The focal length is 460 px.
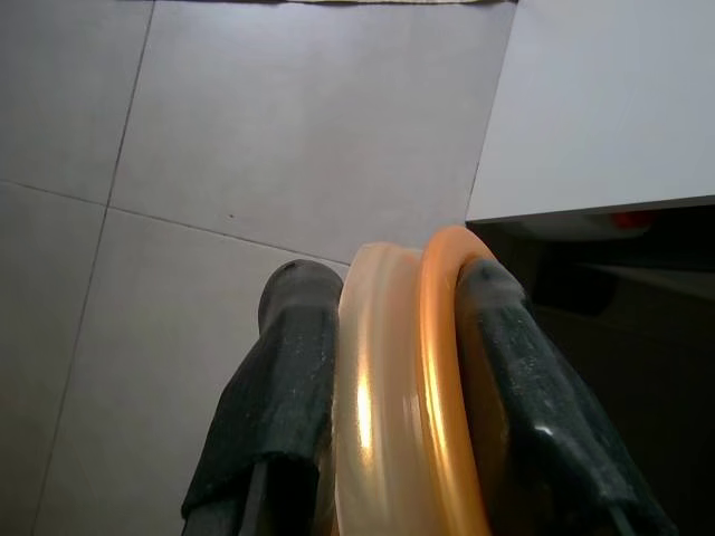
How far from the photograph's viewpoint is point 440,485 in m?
0.061

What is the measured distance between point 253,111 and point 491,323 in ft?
2.011

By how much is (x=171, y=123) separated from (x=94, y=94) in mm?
104

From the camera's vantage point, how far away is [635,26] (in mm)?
384

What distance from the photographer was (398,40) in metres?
0.631

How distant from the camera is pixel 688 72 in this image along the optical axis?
31.7 cm

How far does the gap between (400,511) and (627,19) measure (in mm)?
478

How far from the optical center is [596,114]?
0.413 metres

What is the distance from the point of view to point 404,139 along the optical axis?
0.644m

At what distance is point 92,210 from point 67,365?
21.9 cm

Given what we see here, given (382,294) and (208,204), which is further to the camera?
(208,204)

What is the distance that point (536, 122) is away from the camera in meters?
0.532

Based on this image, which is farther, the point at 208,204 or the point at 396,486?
the point at 208,204

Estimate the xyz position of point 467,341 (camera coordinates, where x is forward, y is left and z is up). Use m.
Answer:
(0.073, -0.017, -0.012)

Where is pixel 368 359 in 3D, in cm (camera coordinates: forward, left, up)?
(7.0, -0.1, -1.4)

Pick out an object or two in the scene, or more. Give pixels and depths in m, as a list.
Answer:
- round container (407, 380): 0.069 m

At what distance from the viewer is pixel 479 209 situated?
646 millimetres

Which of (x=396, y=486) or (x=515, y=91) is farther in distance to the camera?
(x=515, y=91)
